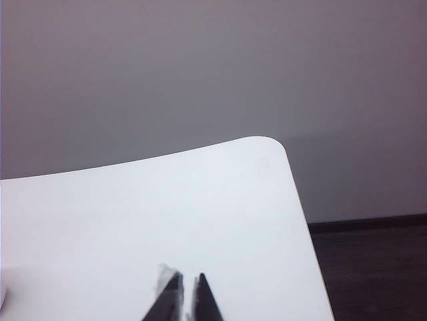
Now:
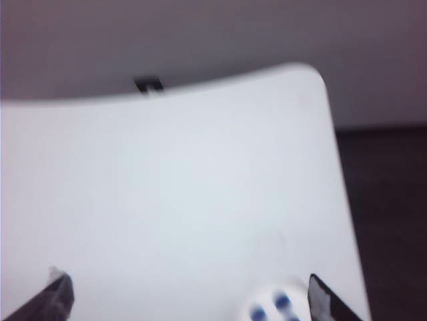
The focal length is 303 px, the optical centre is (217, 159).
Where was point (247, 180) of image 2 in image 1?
[185, 258]
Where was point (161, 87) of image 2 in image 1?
hidden
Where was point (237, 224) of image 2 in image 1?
out of view
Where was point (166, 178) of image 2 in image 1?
[76, 261]
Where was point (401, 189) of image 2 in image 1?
[388, 288]
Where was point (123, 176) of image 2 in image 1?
[19, 261]
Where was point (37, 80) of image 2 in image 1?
out of view
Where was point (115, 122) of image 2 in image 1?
[30, 195]
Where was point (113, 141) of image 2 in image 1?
[20, 216]
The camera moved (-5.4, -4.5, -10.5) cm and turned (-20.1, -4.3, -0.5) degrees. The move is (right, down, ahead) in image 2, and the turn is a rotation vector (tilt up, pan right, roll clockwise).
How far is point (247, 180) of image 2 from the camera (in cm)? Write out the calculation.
Same point in image 1: (185, 258)
Lens distortion: small
Corrected for the turn = (185, 258) rotated by (20.1, 4.3, 0.5) degrees = (209, 148)
Shift in x = 209 - 247 = -38 px
Pixels from centre = 209 - 217 = -8 px
Depth = (focal length * move right - pixels from centre * move ahead) / shift = (303 * (-5.4) - (-8) * (-10.5)) / (-38) = (-1636.2 - 84) / (-38) = -1720.2 / (-38) = 45.3 cm
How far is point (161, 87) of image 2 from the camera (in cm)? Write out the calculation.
Same point in image 1: hidden, so can't triangulate
Depth: about 102.6 cm
